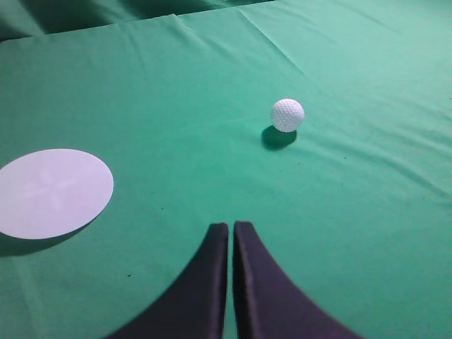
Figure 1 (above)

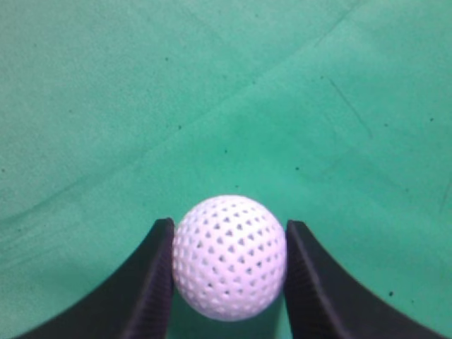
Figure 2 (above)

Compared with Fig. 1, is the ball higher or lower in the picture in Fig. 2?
Lower
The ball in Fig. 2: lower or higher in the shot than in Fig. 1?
Lower
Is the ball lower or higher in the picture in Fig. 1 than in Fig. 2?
Higher
